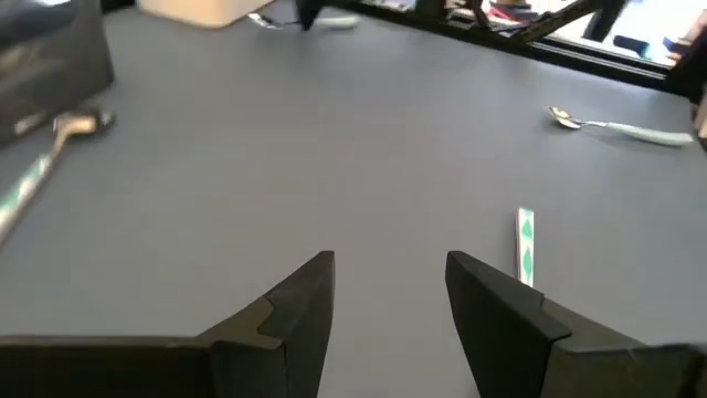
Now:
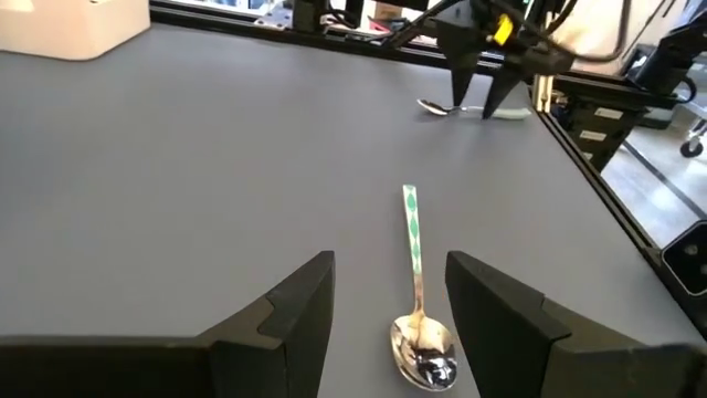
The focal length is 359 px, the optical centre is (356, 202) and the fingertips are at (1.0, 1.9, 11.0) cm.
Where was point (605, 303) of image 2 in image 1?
out of view
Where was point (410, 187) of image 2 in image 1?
[527, 212]
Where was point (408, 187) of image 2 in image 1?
[525, 211]
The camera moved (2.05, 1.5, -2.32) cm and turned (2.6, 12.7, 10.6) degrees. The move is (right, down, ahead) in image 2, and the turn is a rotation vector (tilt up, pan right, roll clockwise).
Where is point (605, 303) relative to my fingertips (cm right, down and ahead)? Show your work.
Same point in image 1: out of view, so can't triangulate
Depth by eye ≈ 25.0 cm
Right of the camera ≈ 17.6 cm
Down from the camera ≈ 7.1 cm
From the fingertips = (right, down, depth) − fingertips = (17.6, 7.1, 25.0) − (1.0, 1.9, 11.0) = (16.6, 5.2, 14.0) cm
Would closing now pinch that exact spot? no
